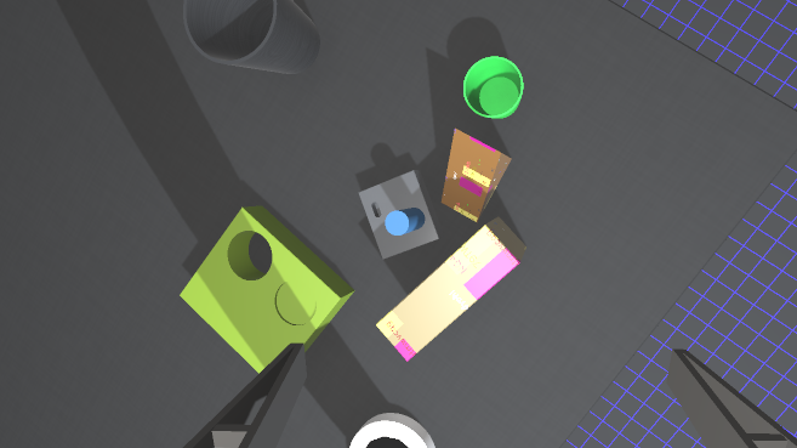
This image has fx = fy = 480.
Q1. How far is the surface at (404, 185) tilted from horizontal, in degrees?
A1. 0

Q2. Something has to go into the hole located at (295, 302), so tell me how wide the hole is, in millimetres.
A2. 46

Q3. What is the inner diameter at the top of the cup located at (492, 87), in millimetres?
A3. 47

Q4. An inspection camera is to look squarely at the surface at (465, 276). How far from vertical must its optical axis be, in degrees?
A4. 0

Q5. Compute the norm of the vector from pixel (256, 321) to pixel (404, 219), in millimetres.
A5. 205

